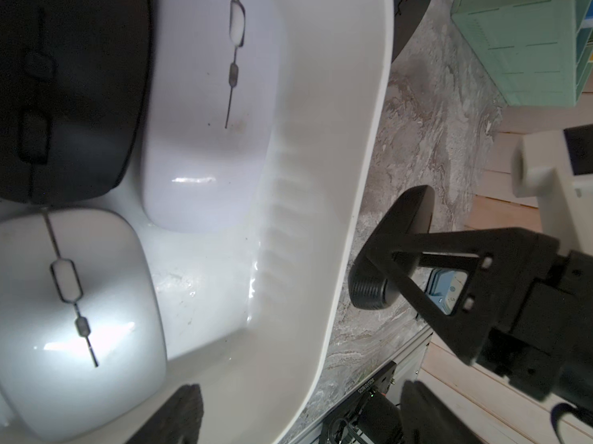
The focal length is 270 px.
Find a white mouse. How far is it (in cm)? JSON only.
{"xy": [218, 33], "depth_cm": 10.4}
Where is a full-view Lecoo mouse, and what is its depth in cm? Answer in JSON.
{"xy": [35, 64], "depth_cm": 7.2}
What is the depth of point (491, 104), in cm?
41.3
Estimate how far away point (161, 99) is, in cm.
9.8
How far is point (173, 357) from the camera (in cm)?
16.8
